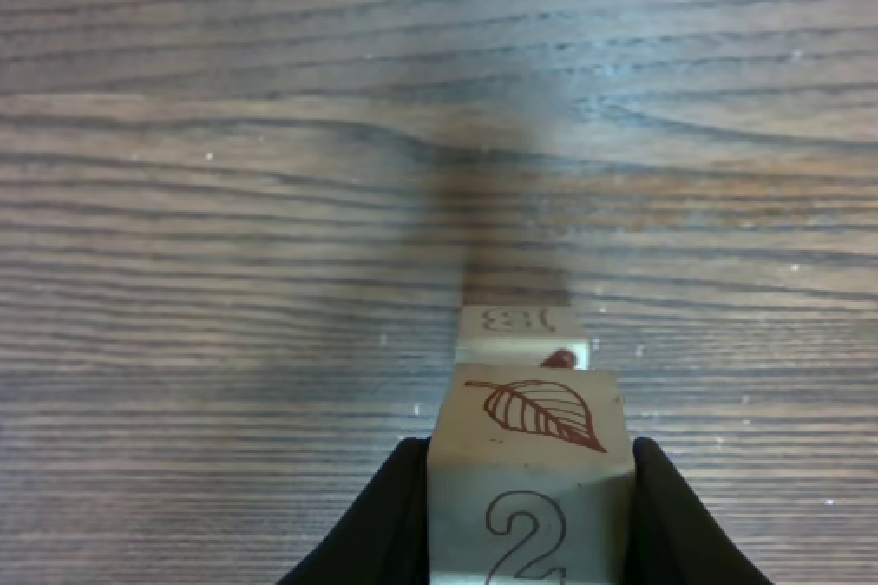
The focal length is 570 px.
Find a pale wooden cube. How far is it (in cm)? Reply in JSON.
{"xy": [530, 455], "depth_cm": 8.1}
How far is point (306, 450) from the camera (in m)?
0.16
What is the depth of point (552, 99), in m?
0.14
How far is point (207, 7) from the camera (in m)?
0.14
